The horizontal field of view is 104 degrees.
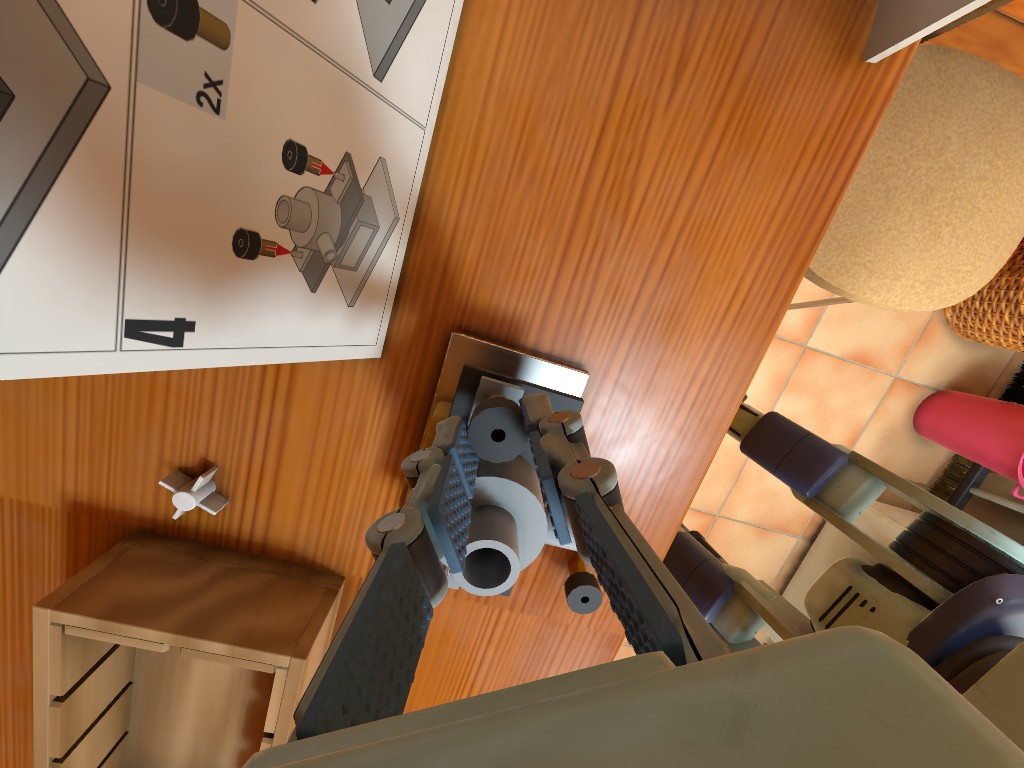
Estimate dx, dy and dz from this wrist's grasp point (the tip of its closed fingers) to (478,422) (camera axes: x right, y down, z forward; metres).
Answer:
(-0.009, -0.010, 0.009)

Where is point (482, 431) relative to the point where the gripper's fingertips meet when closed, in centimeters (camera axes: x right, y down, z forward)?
(-0.8, -0.6, 1.0)

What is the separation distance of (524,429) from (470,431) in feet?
0.079

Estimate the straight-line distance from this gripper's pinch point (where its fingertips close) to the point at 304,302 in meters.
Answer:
0.133

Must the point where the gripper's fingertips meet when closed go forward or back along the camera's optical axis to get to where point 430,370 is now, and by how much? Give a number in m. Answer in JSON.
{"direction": "forward", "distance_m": 0.119}

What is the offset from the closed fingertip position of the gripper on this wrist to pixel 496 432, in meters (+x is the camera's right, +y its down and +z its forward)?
(-0.002, -0.004, 0.022)

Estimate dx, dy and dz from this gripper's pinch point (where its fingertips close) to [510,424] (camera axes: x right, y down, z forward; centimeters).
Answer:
(0.5, -0.9, 1.0)

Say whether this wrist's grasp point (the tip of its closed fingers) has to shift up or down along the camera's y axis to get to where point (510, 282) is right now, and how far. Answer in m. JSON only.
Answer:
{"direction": "up", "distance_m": 0.096}

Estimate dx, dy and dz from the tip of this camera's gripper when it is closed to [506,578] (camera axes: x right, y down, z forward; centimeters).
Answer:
(0.3, 6.0, 1.3)

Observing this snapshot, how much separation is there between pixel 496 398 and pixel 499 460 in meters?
0.028

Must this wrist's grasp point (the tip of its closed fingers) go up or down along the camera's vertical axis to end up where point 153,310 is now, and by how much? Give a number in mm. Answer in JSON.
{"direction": "up", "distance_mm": 56}

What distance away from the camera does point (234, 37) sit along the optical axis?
146 millimetres

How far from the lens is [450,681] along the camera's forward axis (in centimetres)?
37.0

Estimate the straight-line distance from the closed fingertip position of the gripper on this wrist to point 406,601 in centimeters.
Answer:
7.8

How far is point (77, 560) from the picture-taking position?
0.320m

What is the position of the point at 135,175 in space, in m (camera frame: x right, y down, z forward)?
(-0.129, -0.072, 0.138)

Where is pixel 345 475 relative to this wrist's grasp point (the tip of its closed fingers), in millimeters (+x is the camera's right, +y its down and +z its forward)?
(-122, 43, 140)

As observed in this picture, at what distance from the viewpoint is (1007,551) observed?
0.426 m

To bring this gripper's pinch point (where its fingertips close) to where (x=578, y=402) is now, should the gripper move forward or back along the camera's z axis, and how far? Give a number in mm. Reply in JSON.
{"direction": "forward", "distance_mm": 56}

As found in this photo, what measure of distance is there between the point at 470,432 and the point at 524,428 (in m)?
0.024
